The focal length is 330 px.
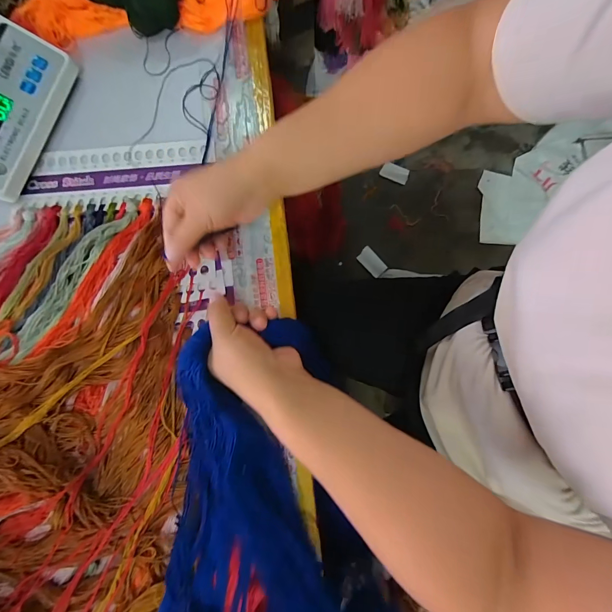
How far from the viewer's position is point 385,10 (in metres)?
0.987

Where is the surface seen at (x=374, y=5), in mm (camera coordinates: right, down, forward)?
(203, -892, 968)

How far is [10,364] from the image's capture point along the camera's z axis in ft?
1.079

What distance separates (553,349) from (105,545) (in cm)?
42.7

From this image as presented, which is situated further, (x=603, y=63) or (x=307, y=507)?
(x=307, y=507)

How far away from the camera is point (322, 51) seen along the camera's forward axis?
1059mm

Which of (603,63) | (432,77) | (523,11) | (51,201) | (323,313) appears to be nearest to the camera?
(603,63)

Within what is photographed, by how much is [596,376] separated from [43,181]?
0.570 m

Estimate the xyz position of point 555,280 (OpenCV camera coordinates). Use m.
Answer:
(0.185, -0.019, 0.241)

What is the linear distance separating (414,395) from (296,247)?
0.594 m

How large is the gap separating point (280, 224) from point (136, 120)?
0.786ft

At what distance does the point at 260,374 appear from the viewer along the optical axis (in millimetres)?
270

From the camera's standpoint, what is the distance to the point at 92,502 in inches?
12.15

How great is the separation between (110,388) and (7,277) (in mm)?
172

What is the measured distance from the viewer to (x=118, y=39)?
1.371ft

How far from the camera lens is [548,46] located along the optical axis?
21.2 centimetres

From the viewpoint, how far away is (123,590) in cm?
30.7

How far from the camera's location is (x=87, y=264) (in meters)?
0.360

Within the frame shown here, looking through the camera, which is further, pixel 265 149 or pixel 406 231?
pixel 406 231

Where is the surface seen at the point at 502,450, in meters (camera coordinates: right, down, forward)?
(0.195, 0.143, 0.323)

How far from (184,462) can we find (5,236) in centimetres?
33.4

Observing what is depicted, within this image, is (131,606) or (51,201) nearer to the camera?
(131,606)

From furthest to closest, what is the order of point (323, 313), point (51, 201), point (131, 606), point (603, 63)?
point (323, 313)
point (51, 201)
point (131, 606)
point (603, 63)
